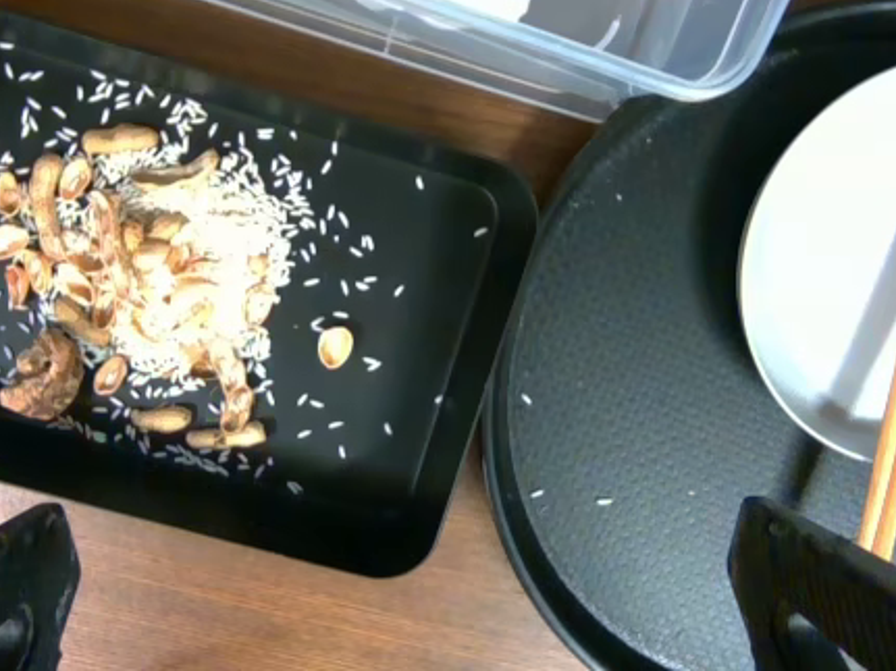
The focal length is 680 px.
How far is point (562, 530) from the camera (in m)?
0.336
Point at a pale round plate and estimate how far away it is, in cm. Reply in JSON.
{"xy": [830, 254], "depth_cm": 31.6}
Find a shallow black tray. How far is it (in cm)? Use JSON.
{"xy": [308, 503], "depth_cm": 32.9}
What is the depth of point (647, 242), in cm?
31.4
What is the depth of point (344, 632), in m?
0.345
